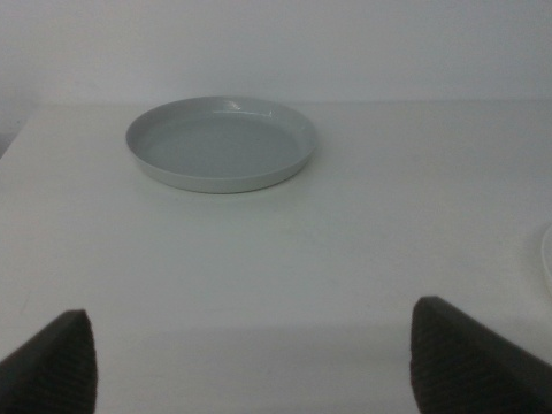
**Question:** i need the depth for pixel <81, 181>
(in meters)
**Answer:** 0.452 m

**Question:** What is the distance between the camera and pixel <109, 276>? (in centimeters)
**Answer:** 34.5 cm

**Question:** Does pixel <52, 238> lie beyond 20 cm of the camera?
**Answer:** Yes

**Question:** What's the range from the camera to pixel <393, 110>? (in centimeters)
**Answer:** 61.6 cm

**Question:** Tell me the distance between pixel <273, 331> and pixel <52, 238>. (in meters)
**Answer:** 0.185 m

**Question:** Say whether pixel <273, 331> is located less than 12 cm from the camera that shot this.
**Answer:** No

